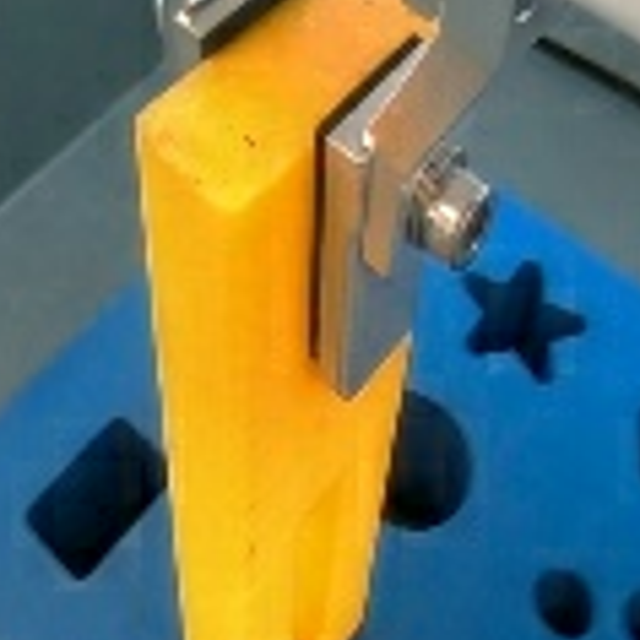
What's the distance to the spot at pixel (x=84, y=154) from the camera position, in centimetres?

approx. 42.1 centimetres

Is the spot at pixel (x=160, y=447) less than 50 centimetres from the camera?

yes

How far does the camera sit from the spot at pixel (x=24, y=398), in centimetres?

approx. 27.6 centimetres

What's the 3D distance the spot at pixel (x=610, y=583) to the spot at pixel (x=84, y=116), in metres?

approx. 0.301 metres

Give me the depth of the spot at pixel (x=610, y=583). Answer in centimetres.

approx. 25.5 centimetres

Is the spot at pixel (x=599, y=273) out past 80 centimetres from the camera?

no

